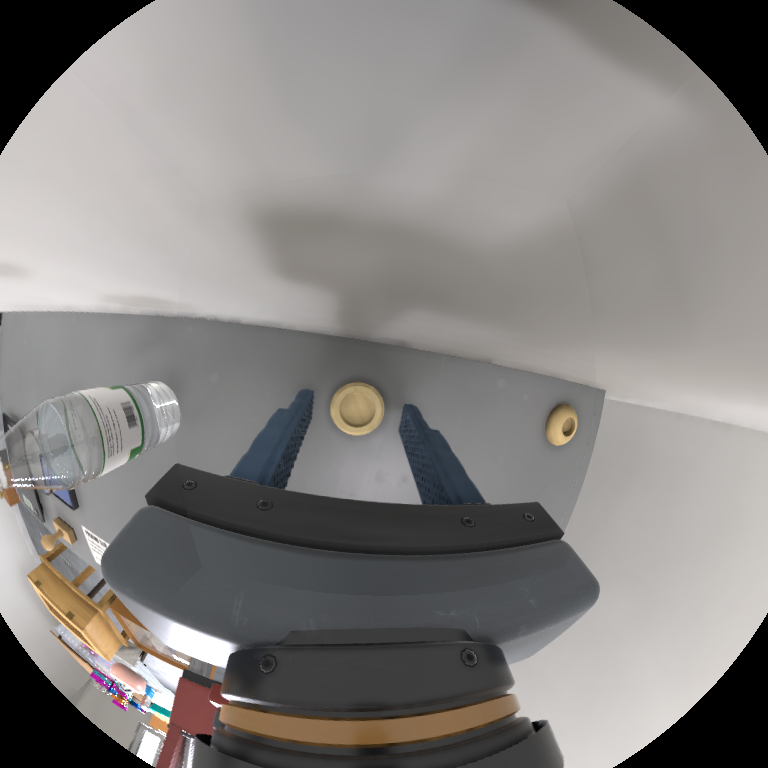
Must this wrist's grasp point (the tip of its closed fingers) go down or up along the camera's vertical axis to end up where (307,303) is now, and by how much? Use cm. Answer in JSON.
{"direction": "up", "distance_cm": 5.6}

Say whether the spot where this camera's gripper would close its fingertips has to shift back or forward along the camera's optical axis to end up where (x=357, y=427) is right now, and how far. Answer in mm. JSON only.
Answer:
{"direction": "forward", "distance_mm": 22}

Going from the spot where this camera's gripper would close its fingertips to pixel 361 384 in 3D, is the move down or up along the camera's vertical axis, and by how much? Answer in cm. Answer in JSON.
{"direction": "up", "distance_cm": 2.1}

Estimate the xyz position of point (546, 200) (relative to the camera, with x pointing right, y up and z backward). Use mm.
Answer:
(18, 20, -21)

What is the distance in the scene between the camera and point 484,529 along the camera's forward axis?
68 mm

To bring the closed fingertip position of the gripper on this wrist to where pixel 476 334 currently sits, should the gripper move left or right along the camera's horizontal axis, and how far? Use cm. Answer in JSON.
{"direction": "right", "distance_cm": 6.4}

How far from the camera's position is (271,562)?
45 mm

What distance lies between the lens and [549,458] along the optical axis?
0.267 meters

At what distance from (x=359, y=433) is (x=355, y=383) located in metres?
0.043

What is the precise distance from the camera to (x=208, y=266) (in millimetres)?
61

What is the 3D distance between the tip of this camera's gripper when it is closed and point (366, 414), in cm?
2.7

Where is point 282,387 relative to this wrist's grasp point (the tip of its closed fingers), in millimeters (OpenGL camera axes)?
(-69, 18, -20)

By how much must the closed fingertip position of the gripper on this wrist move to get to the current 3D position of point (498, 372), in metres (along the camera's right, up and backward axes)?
(0.133, 0.032, -0.042)

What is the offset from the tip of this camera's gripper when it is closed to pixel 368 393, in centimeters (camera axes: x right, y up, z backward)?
(0.7, 1.3, -2.0)

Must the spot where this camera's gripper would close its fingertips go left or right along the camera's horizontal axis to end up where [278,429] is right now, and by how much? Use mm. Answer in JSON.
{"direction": "left", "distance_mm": 32}

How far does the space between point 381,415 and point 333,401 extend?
0.140 feet

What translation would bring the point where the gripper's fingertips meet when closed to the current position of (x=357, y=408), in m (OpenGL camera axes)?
(-0.002, 0.000, -0.024)

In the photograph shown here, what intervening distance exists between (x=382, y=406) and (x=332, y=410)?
1.69 inches

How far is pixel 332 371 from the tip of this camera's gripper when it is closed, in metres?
0.047

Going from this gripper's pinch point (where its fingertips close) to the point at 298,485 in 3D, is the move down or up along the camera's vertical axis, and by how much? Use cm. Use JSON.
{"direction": "down", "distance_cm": 7.6}
